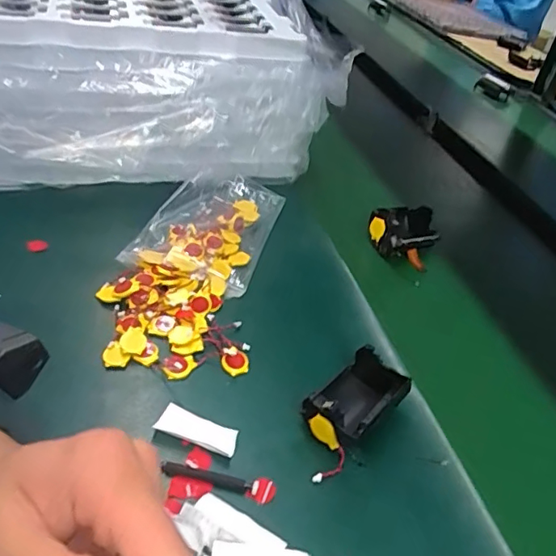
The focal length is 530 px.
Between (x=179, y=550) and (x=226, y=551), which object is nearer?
(x=179, y=550)

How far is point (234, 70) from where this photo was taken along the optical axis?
1.807ft

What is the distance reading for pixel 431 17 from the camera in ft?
5.109

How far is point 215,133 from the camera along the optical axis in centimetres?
59.3

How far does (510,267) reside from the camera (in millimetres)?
637

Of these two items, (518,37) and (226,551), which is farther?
(518,37)

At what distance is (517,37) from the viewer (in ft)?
4.695

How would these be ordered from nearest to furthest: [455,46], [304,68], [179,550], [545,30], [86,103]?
[179,550], [86,103], [304,68], [455,46], [545,30]

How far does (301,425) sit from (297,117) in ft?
1.209

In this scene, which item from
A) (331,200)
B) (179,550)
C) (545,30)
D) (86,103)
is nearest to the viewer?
(179,550)

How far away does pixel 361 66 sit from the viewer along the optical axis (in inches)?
43.12

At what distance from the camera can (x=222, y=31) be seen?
56.7 centimetres

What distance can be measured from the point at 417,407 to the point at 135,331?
21.9cm

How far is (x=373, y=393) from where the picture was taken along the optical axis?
1.333 ft

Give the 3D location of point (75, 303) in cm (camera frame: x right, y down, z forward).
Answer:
(-21.4, 2.7, 56.4)

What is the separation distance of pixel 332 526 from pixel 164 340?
185 mm

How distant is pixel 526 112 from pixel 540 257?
1.733ft

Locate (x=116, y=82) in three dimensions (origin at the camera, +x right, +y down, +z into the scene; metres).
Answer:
(-0.158, -0.192, 0.521)

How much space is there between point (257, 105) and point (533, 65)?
101.2cm

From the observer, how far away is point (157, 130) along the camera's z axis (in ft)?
1.788

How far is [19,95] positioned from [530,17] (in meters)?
1.805

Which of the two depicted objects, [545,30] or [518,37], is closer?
[518,37]

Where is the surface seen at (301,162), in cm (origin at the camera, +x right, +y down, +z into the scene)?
(3.0, -14.7, 67.5)
